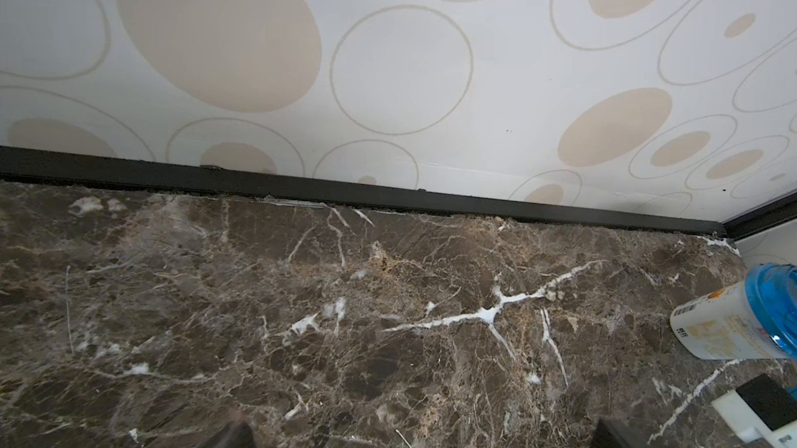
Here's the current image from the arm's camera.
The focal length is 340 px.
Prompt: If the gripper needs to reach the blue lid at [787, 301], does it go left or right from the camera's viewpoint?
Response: Right

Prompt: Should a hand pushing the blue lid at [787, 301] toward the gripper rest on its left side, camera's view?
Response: No

